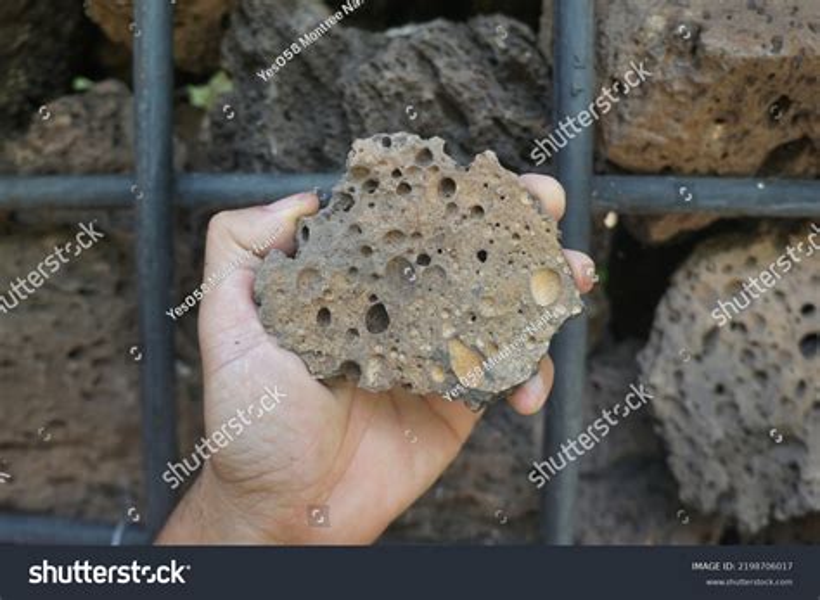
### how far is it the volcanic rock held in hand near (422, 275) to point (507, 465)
13.9 cm.

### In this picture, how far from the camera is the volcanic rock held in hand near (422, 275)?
52.6 cm.

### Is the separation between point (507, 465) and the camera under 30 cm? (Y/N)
N.

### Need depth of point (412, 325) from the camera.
52.6 cm.

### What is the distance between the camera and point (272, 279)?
53.2 cm.

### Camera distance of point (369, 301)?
52.8 cm.

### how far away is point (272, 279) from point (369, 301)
3.7 cm.

